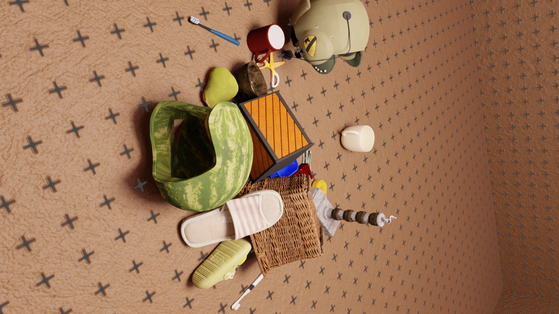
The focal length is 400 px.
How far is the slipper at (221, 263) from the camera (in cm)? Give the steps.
Edge pixels: (246, 238), (199, 288)
Physical span across the view ≈ 18.0 cm
Apparent span = √((246 − 199)² + (288 − 238)²) = 69 px
Depth = focal length × physical span ÷ apparent span = 400 × 18.0 ÷ 69 = 104.3 cm
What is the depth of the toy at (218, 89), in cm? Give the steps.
Edge pixels: (213, 68), (213, 107)
Physical span across the view ≈ 10.0 cm
Apparent span = 107 − 68 = 39 px
Depth = focal length × physical span ÷ apparent span = 400 × 10.0 ÷ 39 = 102.6 cm
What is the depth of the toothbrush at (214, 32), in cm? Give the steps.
Edge pixels: (188, 17), (239, 45)
Physical span across the view ≈ 15.3 cm
Apparent span = √((239 − 188)² + (45 − 17)²) = 58 px
Depth = focal length × physical span ÷ apparent span = 400 × 15.3 ÷ 58 = 105.5 cm
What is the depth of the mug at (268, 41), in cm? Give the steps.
Edge pixels: (249, 49), (283, 32)
Physical span across the view ≈ 10.9 cm
Apparent span = √((283 − 249)² + (49 − 32)²) = 38 px
Depth = focal length × physical span ÷ apparent span = 400 × 10.9 ÷ 38 = 114.7 cm
